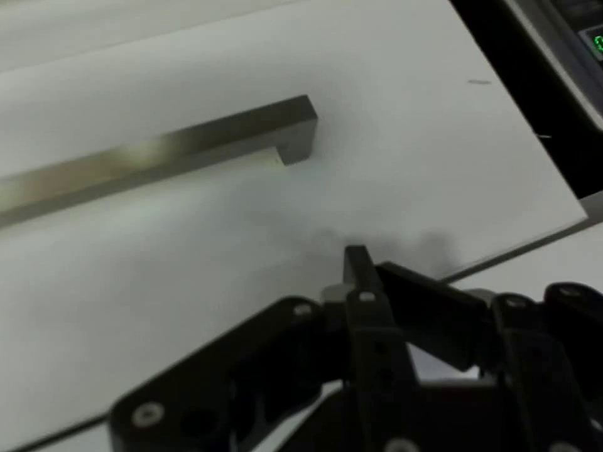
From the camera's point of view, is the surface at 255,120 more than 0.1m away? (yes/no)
Yes

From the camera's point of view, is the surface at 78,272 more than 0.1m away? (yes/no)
Yes

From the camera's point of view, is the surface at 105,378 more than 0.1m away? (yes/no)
Yes

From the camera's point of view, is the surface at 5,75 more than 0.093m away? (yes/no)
Yes

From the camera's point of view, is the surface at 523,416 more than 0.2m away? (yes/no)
No

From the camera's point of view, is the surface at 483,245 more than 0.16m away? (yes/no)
Yes

